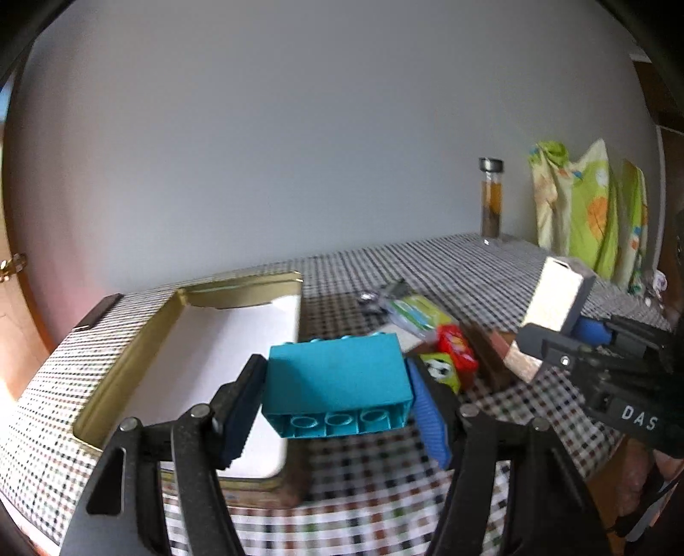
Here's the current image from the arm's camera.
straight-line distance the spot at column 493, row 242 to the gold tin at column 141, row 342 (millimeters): 732
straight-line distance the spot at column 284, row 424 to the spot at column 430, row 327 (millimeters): 190
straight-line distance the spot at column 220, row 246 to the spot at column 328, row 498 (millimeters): 539
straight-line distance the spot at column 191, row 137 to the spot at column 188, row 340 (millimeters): 435
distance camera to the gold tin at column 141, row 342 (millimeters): 242
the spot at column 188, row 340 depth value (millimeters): 296
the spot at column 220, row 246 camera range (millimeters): 544
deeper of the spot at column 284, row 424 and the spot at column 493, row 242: spot at column 493, row 242
